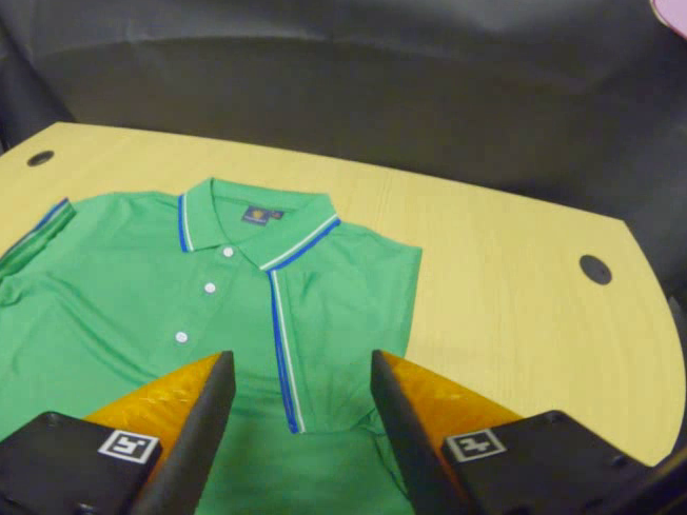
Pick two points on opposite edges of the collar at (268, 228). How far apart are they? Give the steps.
Actual size ≈ 15.7 cm
Endpoints: (178, 215), (323, 236)
Size in the image = √((323 - 178)² + (236 - 215)²) = 147 px
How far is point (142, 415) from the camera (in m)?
0.083
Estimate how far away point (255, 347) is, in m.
0.228
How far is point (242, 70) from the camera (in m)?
0.418
